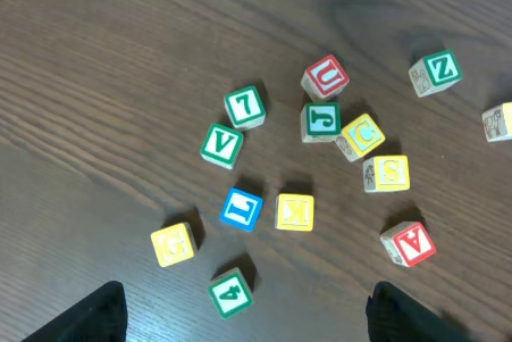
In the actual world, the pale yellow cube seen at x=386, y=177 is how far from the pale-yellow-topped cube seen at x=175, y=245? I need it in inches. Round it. 8 inches
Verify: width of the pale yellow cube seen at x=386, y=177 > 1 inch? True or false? true
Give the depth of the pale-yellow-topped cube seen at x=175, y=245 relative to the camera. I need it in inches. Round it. Looks like 12 inches.
